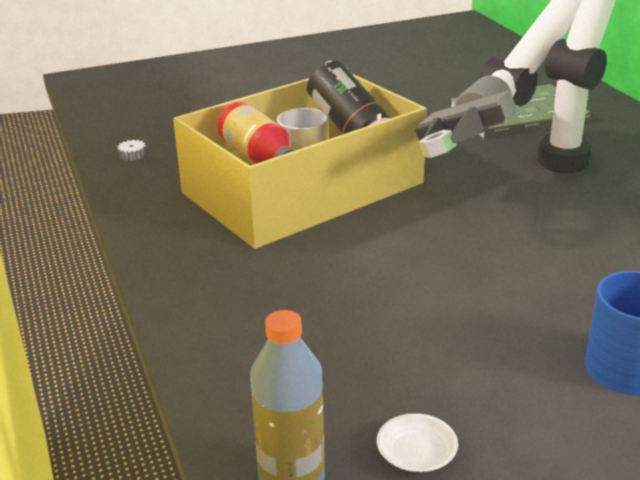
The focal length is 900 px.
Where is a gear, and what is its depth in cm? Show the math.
Location: (132, 150)
Edges: (118, 152), (145, 149)
Span in the image = √((145 − 118)² + (152 − 149)²) = 27 px
Real span ≈ 4.2 cm
Depth = focal length × real span / span in the image = 900 × 4.2 / 27 = 140.0 cm
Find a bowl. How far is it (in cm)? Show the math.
Location: (417, 442)
Edges: (377, 443), (457, 443)
Span in the image = 457 − 377 = 80 px
Real span ≈ 7.7 cm
Depth = focal length × real span / span in the image = 900 × 7.7 / 80 = 86.6 cm
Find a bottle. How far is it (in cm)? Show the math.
Location: (253, 133)
Edges: (242, 152), (268, 118)
Span in the image = √((268 − 242)² + (152 − 118)²) = 43 px
Real span ≈ 5.9 cm
Depth = focal length × real span / span in the image = 900 × 5.9 / 43 = 123.5 cm
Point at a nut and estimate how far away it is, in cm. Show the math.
Location: (436, 143)
Edges: (421, 149), (450, 139)
Span in the image = √((450 − 421)² + (149 − 139)²) = 31 px
Real span ≈ 3.9 cm
Depth = focal length × real span / span in the image = 900 × 3.9 / 31 = 113.2 cm
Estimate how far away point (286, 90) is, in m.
1.37
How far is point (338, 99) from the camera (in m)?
1.29
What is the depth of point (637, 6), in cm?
154.5
